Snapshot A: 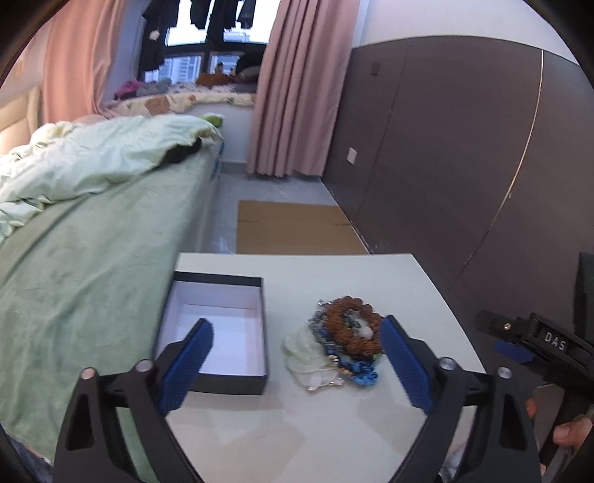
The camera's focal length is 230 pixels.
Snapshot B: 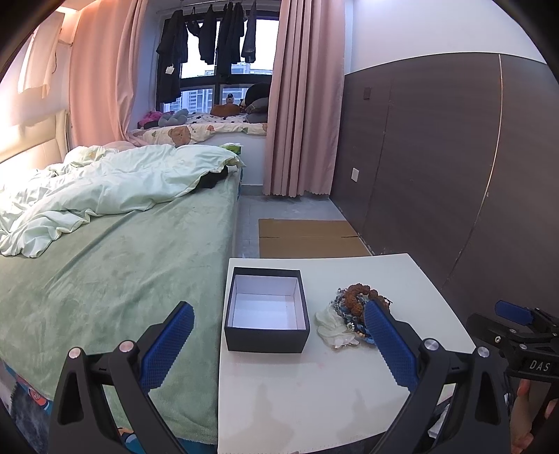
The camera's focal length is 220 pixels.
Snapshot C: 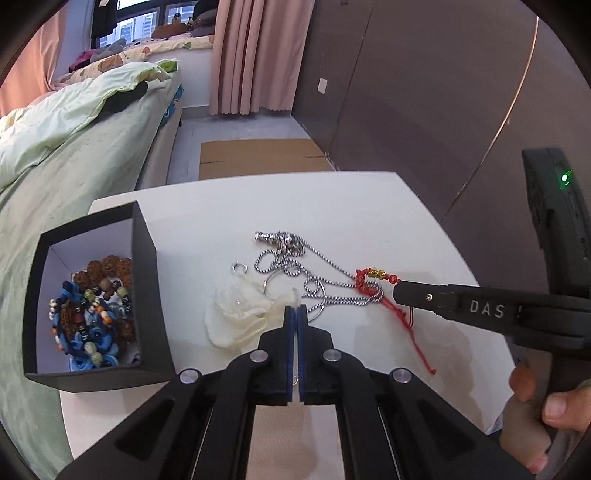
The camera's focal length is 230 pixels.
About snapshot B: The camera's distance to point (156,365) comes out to 2.5 inches.
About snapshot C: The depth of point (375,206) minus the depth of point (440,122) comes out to -9.3 inches.
